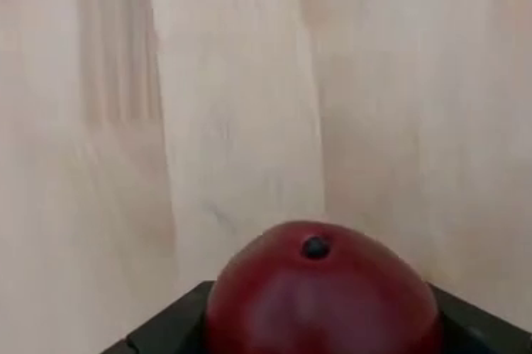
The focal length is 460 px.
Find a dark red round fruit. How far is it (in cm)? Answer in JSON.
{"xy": [324, 332], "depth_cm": 7.4}
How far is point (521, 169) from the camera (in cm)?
12.2
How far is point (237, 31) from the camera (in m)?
0.14
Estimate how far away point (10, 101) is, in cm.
15.5
